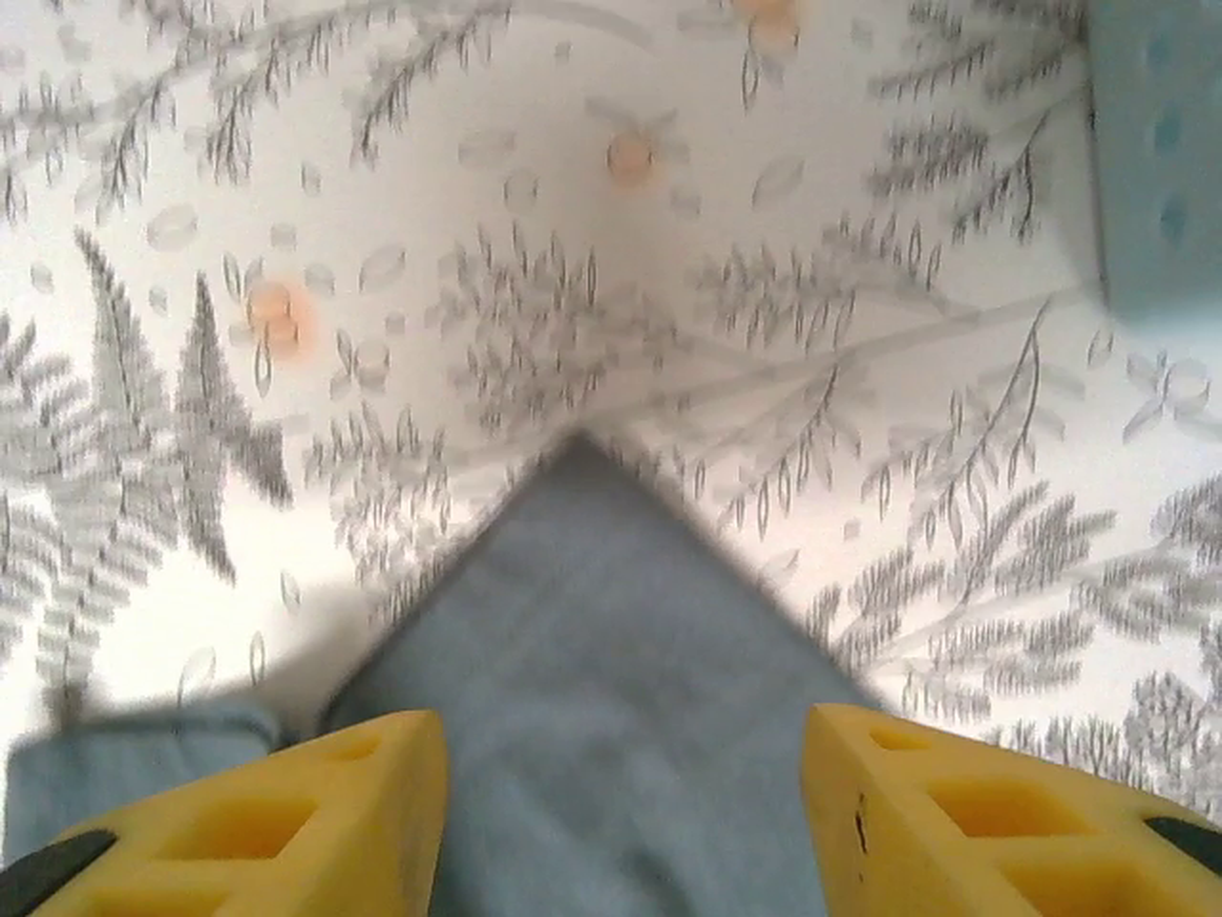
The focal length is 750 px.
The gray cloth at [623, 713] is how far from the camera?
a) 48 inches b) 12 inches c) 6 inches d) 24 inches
c
